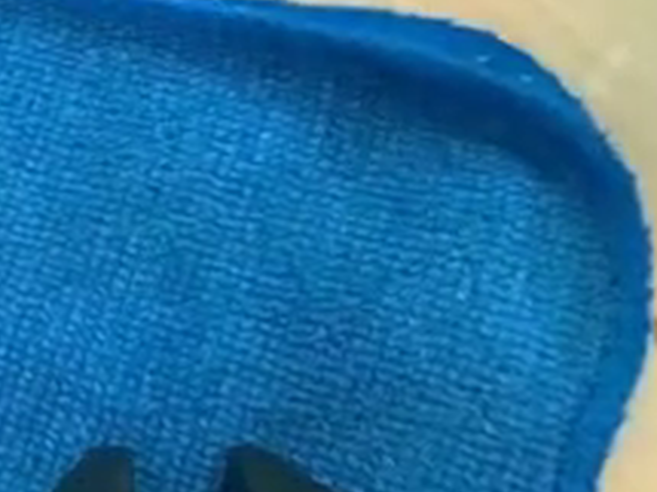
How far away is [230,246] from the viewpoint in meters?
0.111

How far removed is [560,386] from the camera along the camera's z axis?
0.109m

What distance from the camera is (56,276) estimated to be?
0.110 metres

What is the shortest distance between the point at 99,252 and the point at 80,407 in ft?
0.058

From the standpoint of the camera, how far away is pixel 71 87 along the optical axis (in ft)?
0.373

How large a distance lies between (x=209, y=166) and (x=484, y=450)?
4.2 centimetres

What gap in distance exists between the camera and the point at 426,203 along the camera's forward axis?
113mm

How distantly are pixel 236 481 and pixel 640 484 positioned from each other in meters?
0.042

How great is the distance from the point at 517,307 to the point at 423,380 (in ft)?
0.041

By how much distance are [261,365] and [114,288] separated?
0.018 m

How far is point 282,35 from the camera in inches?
4.49

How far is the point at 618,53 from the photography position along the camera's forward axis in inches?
4.68

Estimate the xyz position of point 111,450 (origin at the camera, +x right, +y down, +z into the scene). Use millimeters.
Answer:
(-23, 22, 103)

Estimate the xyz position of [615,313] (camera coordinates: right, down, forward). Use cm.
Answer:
(2.9, 0.7, 11.1)

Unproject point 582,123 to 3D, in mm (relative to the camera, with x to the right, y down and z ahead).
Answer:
(26, -13, 114)

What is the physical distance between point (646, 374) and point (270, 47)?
53 millimetres

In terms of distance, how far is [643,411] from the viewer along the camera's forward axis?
4.39 inches

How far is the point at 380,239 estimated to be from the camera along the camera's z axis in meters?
0.112
